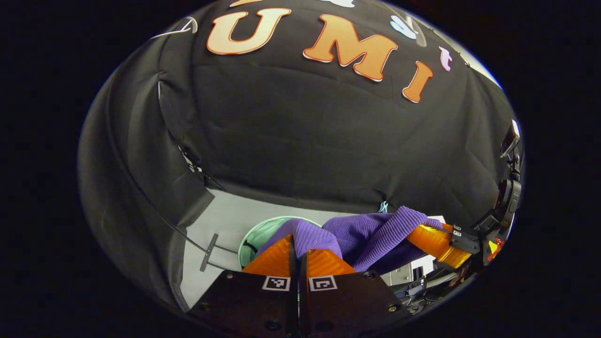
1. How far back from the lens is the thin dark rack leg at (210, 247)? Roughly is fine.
64cm
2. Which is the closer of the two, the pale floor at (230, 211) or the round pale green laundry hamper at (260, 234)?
The round pale green laundry hamper
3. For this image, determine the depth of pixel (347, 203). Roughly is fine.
100cm
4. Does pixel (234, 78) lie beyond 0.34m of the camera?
Yes
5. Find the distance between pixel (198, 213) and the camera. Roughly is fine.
80cm
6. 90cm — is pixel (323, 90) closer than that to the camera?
Yes
